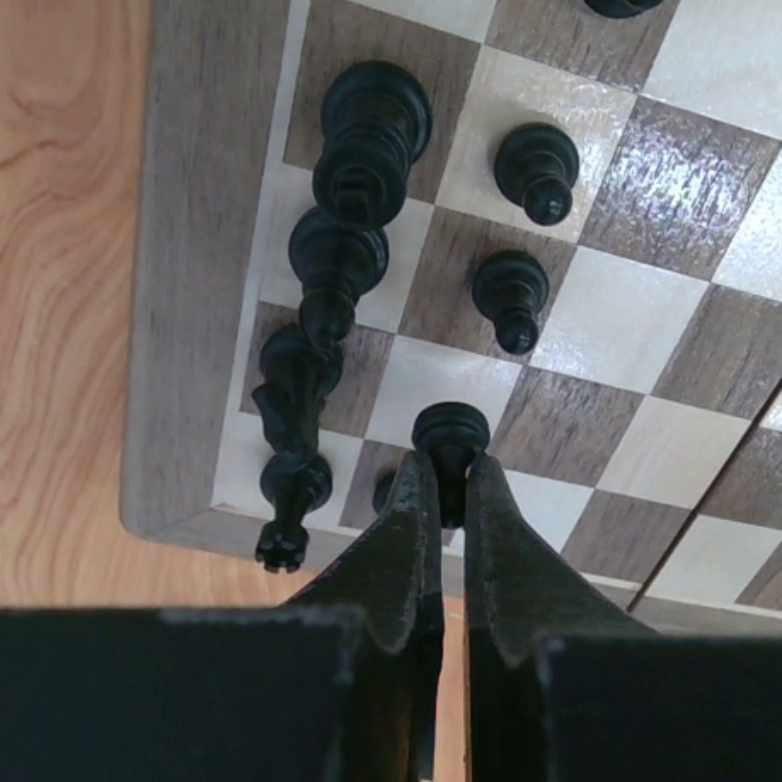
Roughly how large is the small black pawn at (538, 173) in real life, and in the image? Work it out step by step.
True size ≈ 1.5 cm
Opposite edges: (511, 201), (572, 141)
Size in the image = sqrt((572 - 511)^2 + (201 - 141)^2) = 86 px
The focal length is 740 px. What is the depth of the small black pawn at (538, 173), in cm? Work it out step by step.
Distance = focal length * true size / size in the image = 740 * 1.5 / 86 = 12.9 cm
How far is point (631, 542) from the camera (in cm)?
19.9
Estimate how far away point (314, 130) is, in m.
0.135
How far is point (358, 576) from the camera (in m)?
0.085
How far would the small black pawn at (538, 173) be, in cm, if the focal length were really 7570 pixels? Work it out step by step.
Distance = focal length * true size / size in the image = 7570 * 1.5 / 86 = 132.0 cm
